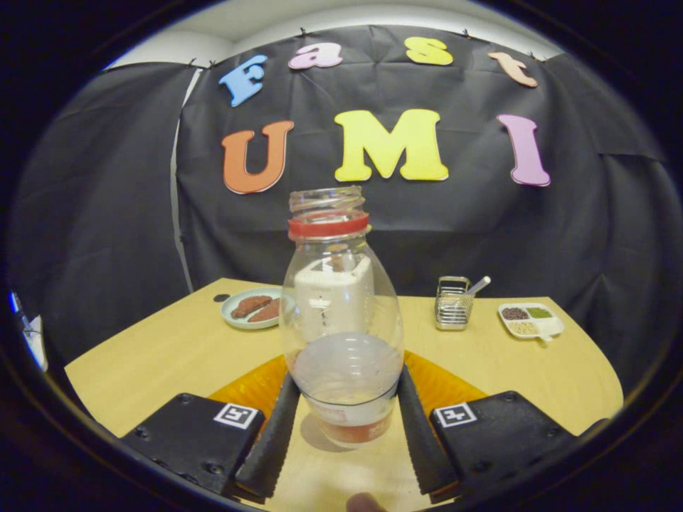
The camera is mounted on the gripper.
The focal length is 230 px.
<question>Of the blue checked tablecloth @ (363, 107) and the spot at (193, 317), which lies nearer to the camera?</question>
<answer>no blue checked tablecloth in this image</answer>
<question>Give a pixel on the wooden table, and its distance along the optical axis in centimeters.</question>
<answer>(170, 355), 37.9 cm</answer>
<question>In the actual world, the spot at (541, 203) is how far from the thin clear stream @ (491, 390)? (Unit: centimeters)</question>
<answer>no thin clear stream in this image</answer>
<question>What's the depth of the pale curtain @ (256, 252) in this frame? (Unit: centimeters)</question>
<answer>not found</answer>
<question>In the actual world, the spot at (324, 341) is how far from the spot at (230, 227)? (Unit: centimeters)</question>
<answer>89.1</answer>
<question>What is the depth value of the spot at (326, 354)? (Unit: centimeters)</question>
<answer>9.0</answer>
